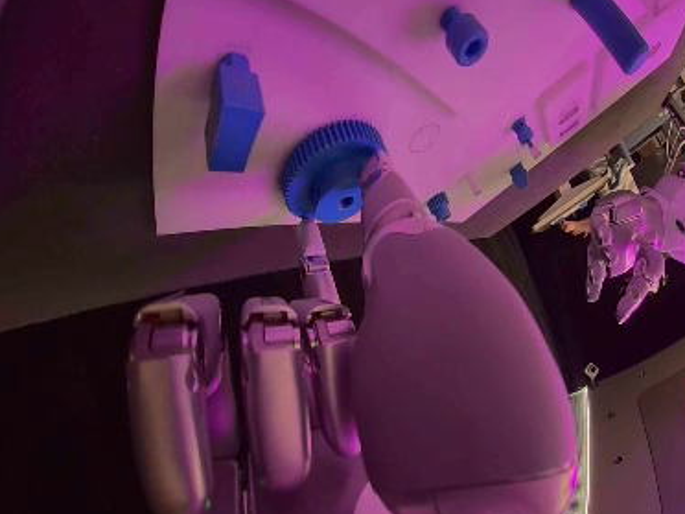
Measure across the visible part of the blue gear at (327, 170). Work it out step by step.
Real span ≈ 5.2 cm
Edges: (307, 221), (348, 120)
Span in the image = sqrt((348 - 307)^2 + (221 - 120)^2) = 109 px
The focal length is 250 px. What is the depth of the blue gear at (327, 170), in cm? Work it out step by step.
Depth = focal length * real span / span in the image = 250 * 5.2 / 109 = 11.9 cm
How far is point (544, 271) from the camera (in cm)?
249.0
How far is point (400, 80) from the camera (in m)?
0.10
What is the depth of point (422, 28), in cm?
6.7
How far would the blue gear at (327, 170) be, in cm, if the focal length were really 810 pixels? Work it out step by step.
Depth = focal length * real span / span in the image = 810 * 5.2 / 109 = 38.6 cm
